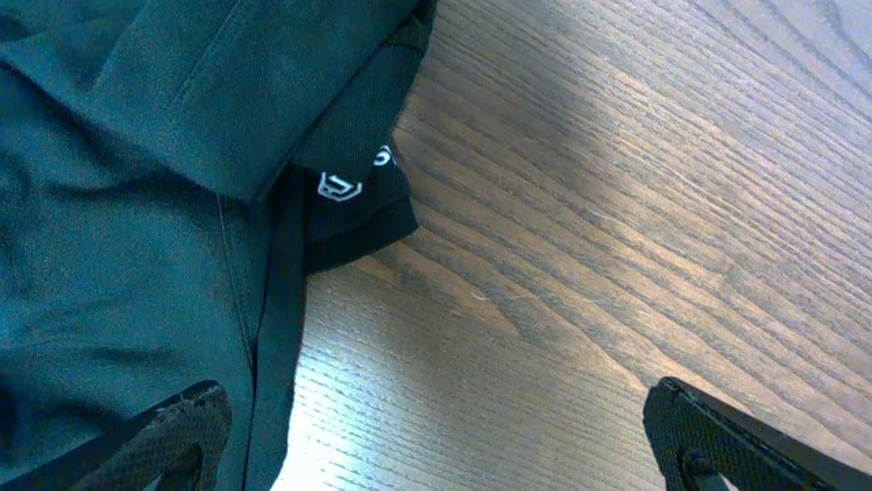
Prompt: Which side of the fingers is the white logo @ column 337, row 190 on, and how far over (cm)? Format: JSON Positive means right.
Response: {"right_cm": -4.0}

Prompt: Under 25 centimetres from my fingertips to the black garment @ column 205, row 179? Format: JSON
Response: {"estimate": true}

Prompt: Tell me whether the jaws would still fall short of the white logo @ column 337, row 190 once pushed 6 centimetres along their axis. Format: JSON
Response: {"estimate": true}

